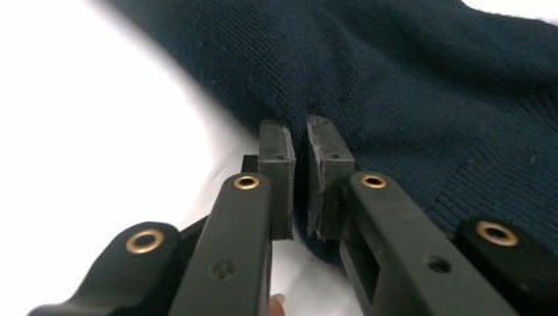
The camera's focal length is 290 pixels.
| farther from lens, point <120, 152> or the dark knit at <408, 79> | The dark knit at <408, 79>. |
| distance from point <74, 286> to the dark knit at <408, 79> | 7.1 in. |
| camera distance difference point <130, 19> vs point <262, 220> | 3.8 in. |
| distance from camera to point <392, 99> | 5.8 in. |
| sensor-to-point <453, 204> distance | 4.9 in. |
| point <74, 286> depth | 3.8 in. |
